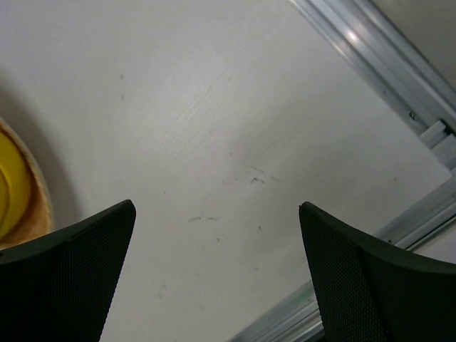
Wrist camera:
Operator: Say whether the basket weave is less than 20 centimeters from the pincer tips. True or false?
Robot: False
